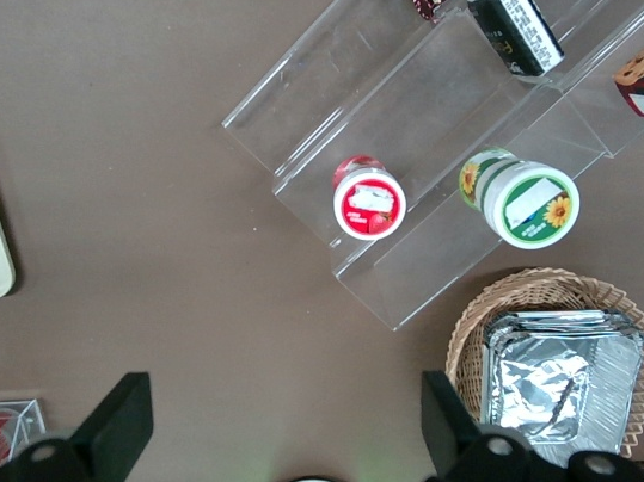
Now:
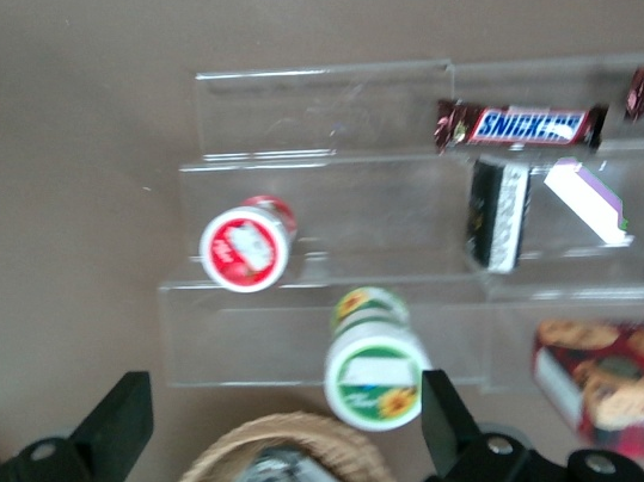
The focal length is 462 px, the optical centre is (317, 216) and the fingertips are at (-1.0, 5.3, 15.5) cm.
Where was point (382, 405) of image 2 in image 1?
[550, 220]
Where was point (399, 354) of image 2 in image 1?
[535, 179]
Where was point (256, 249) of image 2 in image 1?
[377, 198]
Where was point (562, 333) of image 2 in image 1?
[637, 70]
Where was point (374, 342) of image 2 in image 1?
[511, 186]
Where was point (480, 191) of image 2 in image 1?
[491, 24]
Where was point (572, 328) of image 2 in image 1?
[643, 59]
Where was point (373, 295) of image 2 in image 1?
[479, 160]
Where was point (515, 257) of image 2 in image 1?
[556, 47]
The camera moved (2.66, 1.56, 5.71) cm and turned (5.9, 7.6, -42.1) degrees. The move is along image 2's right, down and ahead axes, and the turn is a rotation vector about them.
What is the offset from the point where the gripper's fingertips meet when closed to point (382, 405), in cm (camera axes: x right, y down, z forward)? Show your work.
Same point in image 1: (550, 220)
Lens distortion: small
Corrected for the turn = (550, 220) rotated by (-5.9, -7.6, 42.1) degrees = (411, 393)
Disparity in x = 411 − 382 = 29 px
Pixels from centre = 411 − 317 = 94 px
Depth = (focal length × move right − pixels from centre × move ahead) / disparity = (462 × 2.66 − 94 × 5.71) / 29 = (1228.92 − 536.74) / 29 = 692.18 / 29 = 23.9 cm
Right of the camera = (x − centre x) × depth / focal length = (382 − 317) × 23.9 / 462 = 3.4 cm
Down from the camera = (y − centre y) × depth / focal length = (405 − 216) × 23.9 / 462 = 9.8 cm
Offset = (right, down, depth) − fingertips = (3.4, 9.8, 23.9) − (-1.0, 5.3, 15.5) = (4.4, 4.5, 8.4) cm
If I closed now, would that point be between the fingertips? no
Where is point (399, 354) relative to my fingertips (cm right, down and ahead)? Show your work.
Same point in image 1: (535, 179)
Lens distortion: small
Corrected for the turn = (535, 179) rotated by (-5.9, -7.6, 42.1) degrees = (425, 352)
Disparity in x = 425 − 399 = 26 px
Pixels from centre = 425 − 317 = 108 px
Depth = (focal length × move right − pixels from centre × move ahead) / disparity = (462 × 2.66 − 108 × 5.71) / 26 = (1228.92 − 616.68) / 26 = 612.24 / 26 = 23.5 cm
Right of the camera = (x − centre x) × depth / focal length = (399 − 317) × 23.5 / 462 = 4.2 cm
Down from the camera = (y − centre y) × depth / focal length = (354 − 216) × 23.5 / 462 = 7.0 cm
Offset = (right, down, depth) − fingertips = (4.2, 7.0, 23.5) − (-1.0, 5.3, 15.5) = (5.2, 1.7, 8.0) cm
If I closed now, would that point be between the fingertips? no
